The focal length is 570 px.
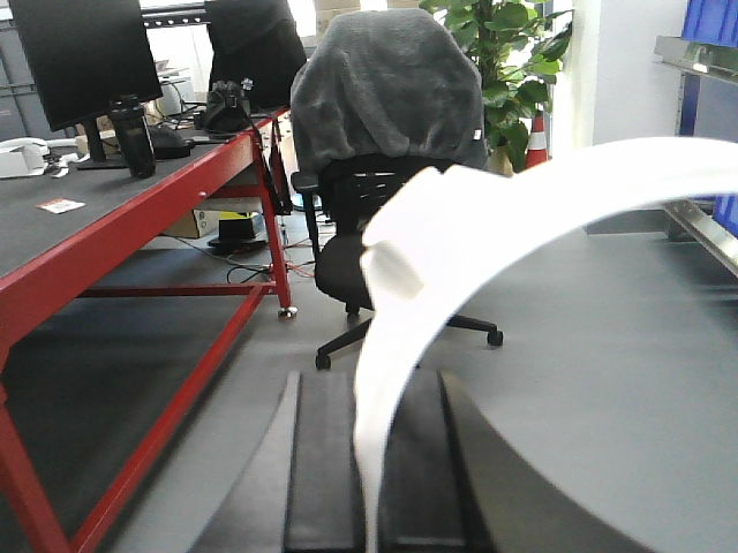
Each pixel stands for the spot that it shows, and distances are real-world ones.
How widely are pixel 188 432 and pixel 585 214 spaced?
6.046 ft

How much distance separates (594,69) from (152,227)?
183.4cm

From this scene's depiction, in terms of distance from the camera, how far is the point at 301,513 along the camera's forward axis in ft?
0.247

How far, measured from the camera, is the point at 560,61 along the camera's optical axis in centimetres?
283.6

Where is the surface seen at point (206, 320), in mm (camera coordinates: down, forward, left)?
(259, 2363, 665)

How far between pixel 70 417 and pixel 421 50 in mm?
1634

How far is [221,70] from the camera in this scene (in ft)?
7.368

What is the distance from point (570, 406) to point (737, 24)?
3.846 feet

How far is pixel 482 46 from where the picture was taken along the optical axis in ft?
8.456

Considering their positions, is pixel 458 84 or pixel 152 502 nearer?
pixel 152 502

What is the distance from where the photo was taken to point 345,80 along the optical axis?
1861 millimetres

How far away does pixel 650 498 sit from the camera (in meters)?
1.337

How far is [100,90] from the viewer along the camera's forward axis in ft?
5.242

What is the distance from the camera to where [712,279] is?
219.0 centimetres

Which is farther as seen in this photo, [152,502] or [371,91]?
[371,91]

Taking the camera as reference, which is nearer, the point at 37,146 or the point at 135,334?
the point at 37,146

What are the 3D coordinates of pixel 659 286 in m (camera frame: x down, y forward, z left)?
(0.106, 2.181, -1.098)

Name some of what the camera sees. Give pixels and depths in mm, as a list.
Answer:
- white curved PVC pipe (554,196): 89 mm
- squarish collar (392,260): 101 mm
